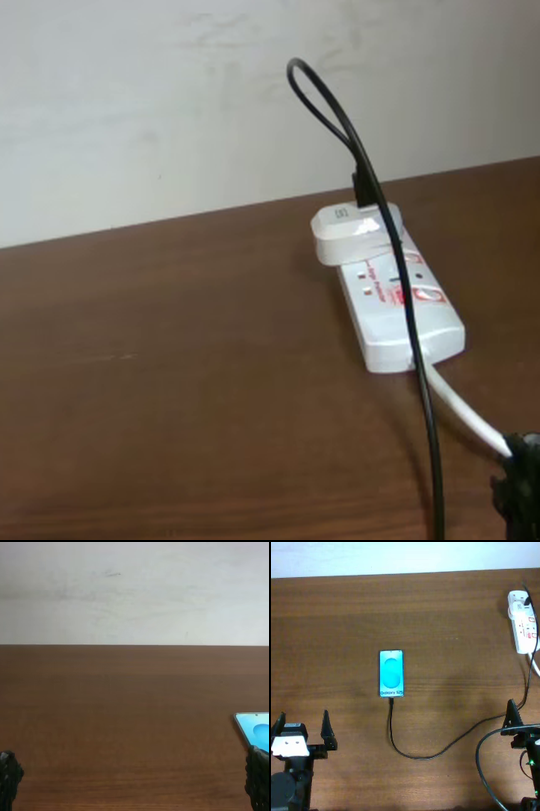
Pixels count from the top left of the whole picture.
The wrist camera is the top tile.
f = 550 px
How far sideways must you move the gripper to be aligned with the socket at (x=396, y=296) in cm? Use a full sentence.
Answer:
Measured sideways from the fingers, the position of the socket at (x=396, y=296) is 10.6 cm to the right.
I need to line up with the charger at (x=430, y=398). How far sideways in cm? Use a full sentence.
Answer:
To be in line with the charger at (x=430, y=398), the fingertips should slide 10.7 cm to the right.
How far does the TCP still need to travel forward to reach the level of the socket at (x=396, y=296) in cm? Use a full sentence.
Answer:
Counting only the direction the gripper points, the socket at (x=396, y=296) is ahead of the jaw tips by 26.0 cm.
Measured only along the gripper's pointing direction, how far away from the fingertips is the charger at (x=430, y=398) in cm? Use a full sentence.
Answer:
The approach-axis offset between the TCP and the charger at (x=430, y=398) is 17.9 cm.
